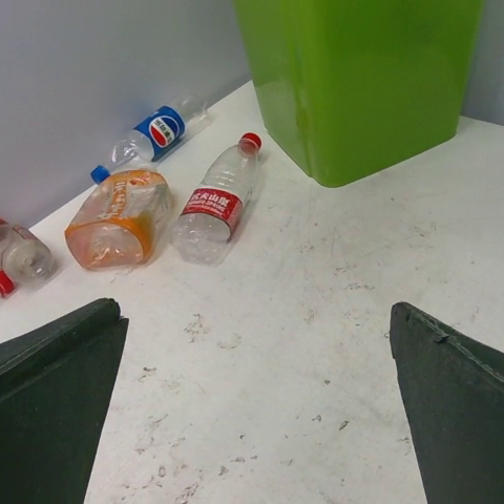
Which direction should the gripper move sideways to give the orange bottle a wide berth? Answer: right
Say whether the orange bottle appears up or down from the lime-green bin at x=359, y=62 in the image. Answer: down
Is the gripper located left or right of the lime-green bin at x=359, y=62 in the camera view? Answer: left
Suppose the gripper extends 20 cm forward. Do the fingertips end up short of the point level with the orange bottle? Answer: Yes.
